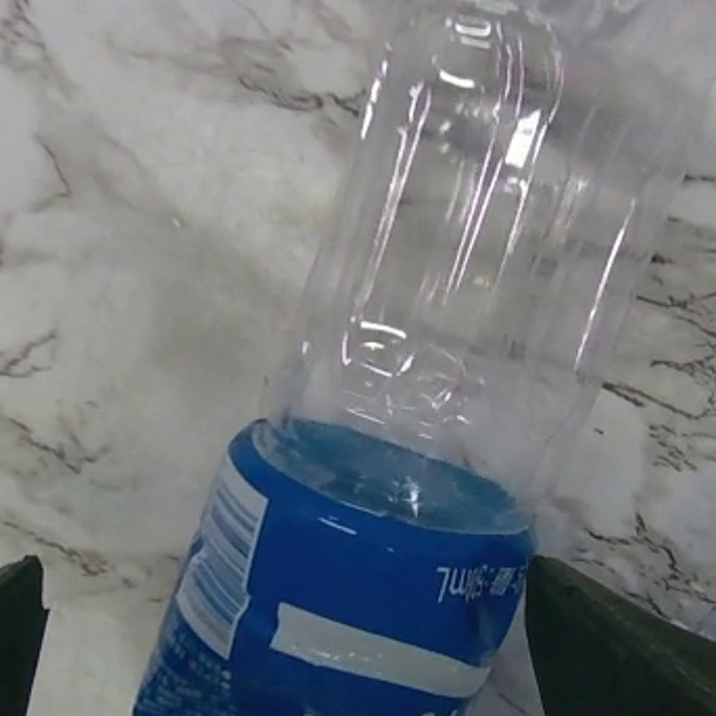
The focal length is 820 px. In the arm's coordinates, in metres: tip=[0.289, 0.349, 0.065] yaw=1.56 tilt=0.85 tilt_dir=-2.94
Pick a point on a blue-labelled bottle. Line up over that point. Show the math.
Blue-labelled bottle: pixel (341, 608)
Spot straight below the gripper: (281, 580)
Gap right in the picture ≈ 0.014 m
Gap up in the picture ≈ -0.002 m
Picture right, in the arm's axes = (cos(yaw), sin(yaw)) = (cos(1.56), sin(1.56)) = (0.011, 1.000)
Picture up, in the arm's axes = (-sin(yaw), cos(yaw)) = (-1.000, 0.011)
Move = gap right · picture right + gap up · picture up = 0.014 · (0.011, 1.000) + (-0.002) · (-1.000, 0.011) = (0.002, 0.014) m
Target = tip + move = (0.289, 0.349) + (0.002, 0.014) = (0.291, 0.363) m
Distance to move = √(0.002² + 0.014²) = 0.014 m
Already lined up (within 0.02 m)? 0.014 < 0.02, so yes
